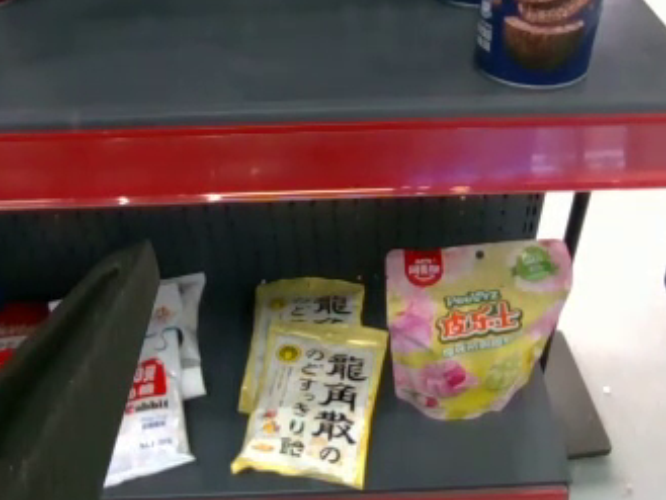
I want to know how far the spot at pixel column 652, row 63 is from the spot at pixel column 616, row 456. Use cm. Number only. 110.5
How far is the spot at pixel column 612, row 77 from where the picture was taken (cm)? Number only. 38.0
How far does the camera sit from the spot at pixel column 365, row 403 (cm)? Number only. 71.3
Please give distance of the spot at pixel column 365, row 403 from the spot at pixel column 612, row 77. Use cm. Number only. 44.2
Depth estimate for the spot at pixel column 616, row 456, please. Use cm. Number only. 129.2
how far the spot at pixel column 517, row 278 from the spot at pixel column 211, row 328
Use cm. Number only. 38.8
